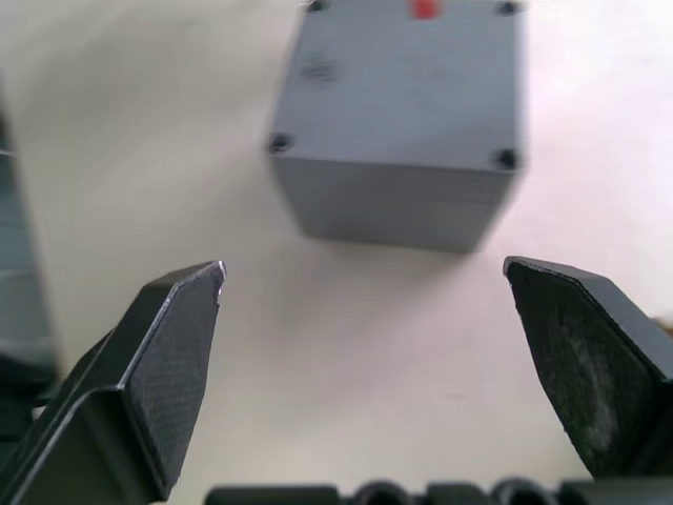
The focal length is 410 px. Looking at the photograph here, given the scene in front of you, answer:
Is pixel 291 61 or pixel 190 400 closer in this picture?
pixel 190 400

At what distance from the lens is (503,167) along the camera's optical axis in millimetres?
111

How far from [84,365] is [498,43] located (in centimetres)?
13.8

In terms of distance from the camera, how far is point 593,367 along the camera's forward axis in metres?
0.069

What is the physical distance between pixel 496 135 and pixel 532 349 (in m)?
0.060

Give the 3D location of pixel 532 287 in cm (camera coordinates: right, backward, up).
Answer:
(4.4, -9.2, -0.9)

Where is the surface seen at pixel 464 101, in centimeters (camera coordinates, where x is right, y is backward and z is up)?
(3.8, -12.2, 4.4)

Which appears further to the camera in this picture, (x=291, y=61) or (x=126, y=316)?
(x=291, y=61)

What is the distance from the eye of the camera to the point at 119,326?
0.067 metres

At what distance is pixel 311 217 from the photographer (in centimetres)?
15.4

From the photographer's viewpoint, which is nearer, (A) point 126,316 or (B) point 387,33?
(A) point 126,316

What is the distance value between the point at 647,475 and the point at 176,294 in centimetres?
8.1

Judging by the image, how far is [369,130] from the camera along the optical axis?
4.77 inches

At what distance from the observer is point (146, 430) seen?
6.2 cm

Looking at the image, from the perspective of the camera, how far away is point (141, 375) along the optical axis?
61 mm

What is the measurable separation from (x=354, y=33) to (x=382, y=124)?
0.129 ft

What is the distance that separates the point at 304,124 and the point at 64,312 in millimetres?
139

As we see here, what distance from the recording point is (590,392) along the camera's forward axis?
7.0 cm

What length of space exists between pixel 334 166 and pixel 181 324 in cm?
6.7

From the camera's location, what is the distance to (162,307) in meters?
0.070

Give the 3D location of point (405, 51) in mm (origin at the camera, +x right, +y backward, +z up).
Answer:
(22, -131, 64)
